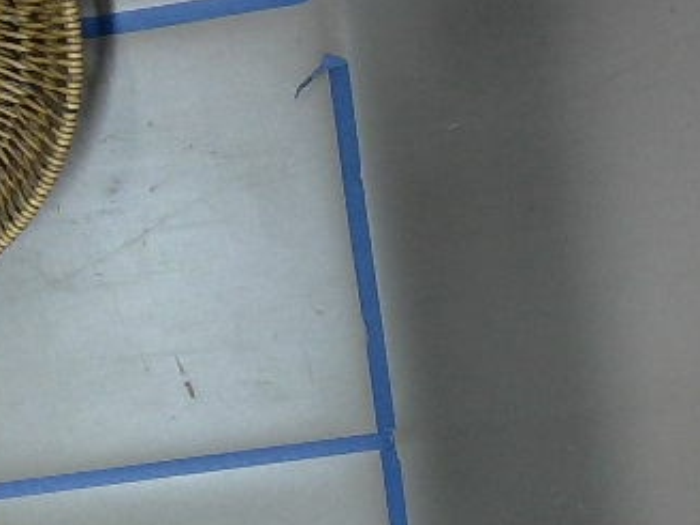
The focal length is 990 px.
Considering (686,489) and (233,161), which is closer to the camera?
(233,161)

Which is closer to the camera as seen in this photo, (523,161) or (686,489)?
(523,161)

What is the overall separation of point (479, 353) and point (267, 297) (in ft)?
0.374

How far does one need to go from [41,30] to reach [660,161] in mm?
305

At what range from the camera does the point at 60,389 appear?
516 mm

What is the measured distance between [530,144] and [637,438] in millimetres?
172

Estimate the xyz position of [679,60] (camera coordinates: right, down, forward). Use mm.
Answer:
(158, -97, 485)

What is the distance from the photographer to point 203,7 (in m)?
0.466

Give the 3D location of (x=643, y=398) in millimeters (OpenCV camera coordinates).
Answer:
(154, 71, 532)

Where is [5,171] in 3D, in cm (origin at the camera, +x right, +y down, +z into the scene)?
(-16.7, -4.4, 46.9)

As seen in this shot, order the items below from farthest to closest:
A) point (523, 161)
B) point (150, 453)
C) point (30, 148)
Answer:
point (150, 453), point (523, 161), point (30, 148)

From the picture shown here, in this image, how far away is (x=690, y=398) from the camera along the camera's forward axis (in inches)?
20.99

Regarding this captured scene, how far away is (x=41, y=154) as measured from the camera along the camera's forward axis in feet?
1.487

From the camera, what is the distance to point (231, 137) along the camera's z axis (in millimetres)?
484

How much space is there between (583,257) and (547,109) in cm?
7.8

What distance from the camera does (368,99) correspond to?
482mm

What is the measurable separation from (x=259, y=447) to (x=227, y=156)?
0.520ft

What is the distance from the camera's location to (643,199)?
50.3cm

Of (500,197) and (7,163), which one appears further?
(500,197)

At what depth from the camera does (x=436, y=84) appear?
0.482 meters

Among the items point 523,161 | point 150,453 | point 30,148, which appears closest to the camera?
point 30,148

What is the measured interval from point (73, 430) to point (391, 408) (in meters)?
0.171

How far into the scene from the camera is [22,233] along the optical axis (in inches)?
19.36
